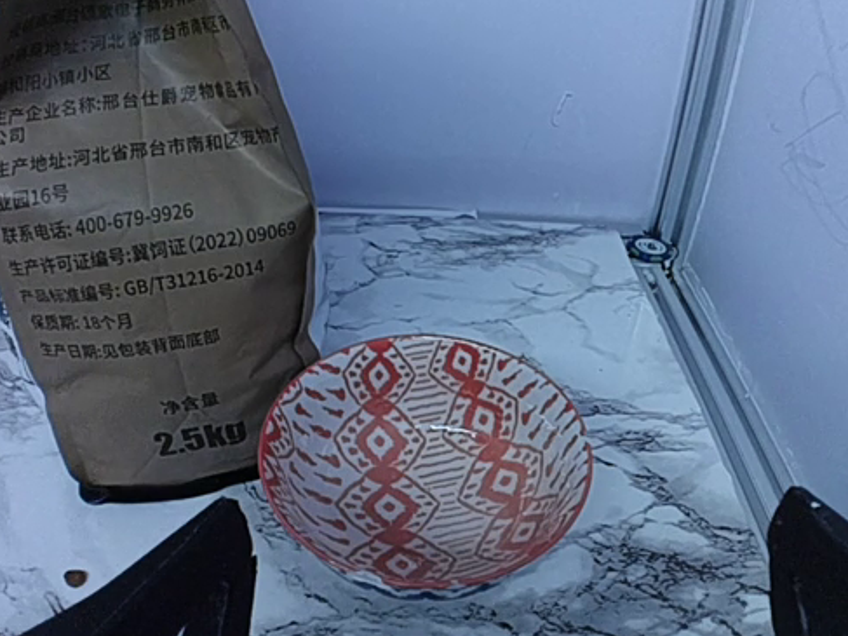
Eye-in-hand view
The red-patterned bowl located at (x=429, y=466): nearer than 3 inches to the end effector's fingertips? Nope.
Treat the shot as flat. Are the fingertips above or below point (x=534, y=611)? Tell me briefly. In the shot, the fingertips are above point (x=534, y=611).
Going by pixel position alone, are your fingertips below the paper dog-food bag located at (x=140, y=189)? Yep.
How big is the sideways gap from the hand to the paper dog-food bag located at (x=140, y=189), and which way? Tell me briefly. For the paper dog-food bag: 4.6 inches to the left.
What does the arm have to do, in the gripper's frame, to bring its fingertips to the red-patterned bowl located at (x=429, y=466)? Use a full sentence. Go 1.3 inches to the left, 4.3 inches down and 4.6 inches forward.
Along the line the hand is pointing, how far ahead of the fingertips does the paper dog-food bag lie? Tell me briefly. Roughly 3.8 inches ahead of the tips.
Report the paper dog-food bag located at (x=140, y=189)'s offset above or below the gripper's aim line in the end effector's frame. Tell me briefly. The gripper should go 1.1 inches up.
